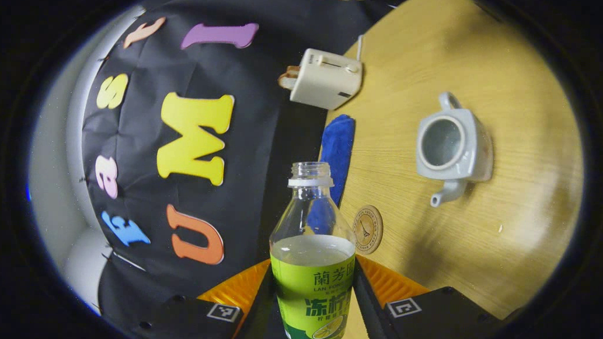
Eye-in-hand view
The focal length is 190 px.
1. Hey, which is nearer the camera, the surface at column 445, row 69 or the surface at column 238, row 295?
Between the surface at column 445, row 69 and the surface at column 238, row 295, the one that comes first in depth is the surface at column 238, row 295.
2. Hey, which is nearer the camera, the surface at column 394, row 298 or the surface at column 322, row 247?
Between the surface at column 394, row 298 and the surface at column 322, row 247, the one that comes first in depth is the surface at column 394, row 298.
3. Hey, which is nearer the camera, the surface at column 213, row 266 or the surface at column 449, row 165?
Between the surface at column 213, row 266 and the surface at column 449, row 165, the one that comes first in depth is the surface at column 449, row 165.
